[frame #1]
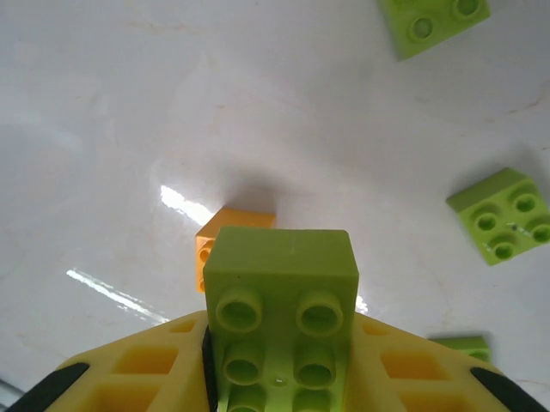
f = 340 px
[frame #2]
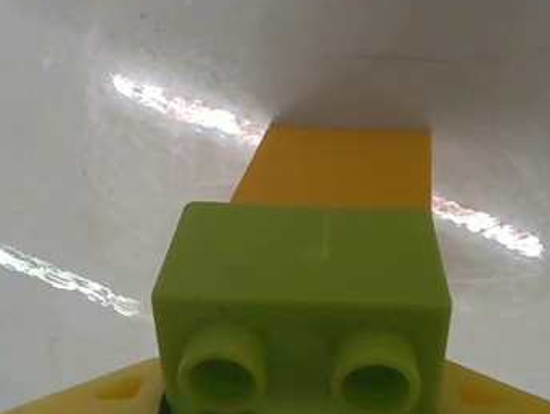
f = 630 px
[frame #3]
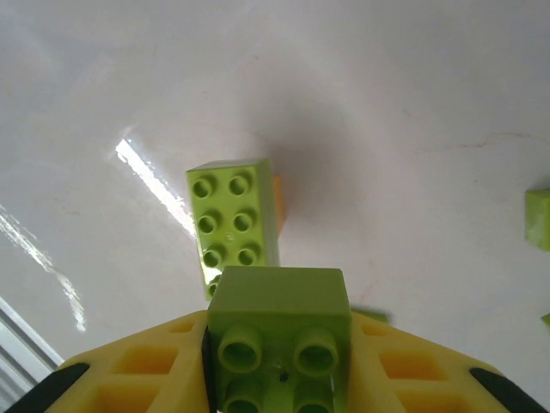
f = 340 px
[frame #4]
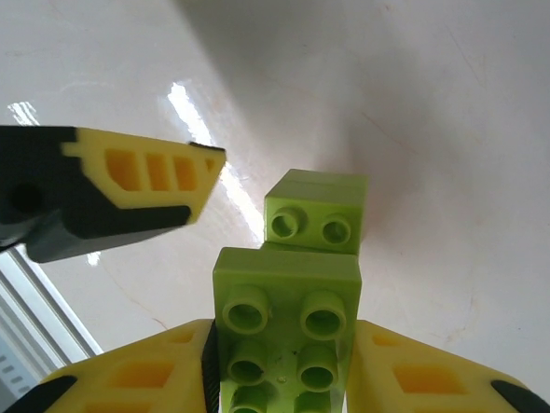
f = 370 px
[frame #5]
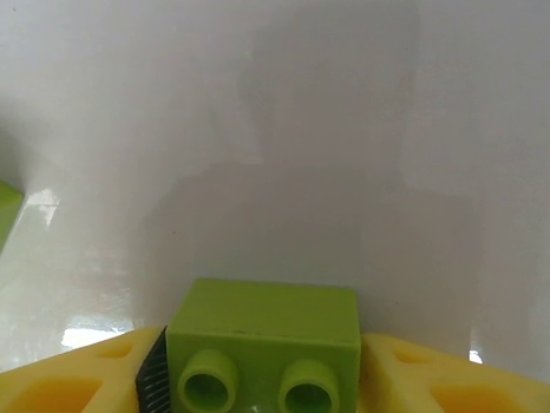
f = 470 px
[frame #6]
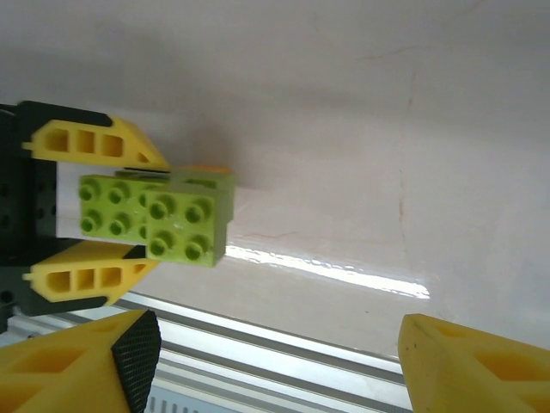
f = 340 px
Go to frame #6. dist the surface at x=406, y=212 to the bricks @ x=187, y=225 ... 16.6 centimeters
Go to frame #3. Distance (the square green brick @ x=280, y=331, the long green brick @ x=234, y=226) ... 7.5 centimeters
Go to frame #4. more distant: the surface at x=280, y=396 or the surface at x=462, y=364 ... the surface at x=280, y=396
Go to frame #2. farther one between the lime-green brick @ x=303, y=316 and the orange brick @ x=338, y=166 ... the orange brick
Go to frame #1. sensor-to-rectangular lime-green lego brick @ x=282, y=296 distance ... 7.0 centimeters
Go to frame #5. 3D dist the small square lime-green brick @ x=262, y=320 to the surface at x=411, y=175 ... 3.6 centimeters
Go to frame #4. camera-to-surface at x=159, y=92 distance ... 19.7 centimeters
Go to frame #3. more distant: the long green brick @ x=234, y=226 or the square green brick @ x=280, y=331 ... the long green brick
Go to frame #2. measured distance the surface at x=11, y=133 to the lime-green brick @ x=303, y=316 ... 9.5 centimeters
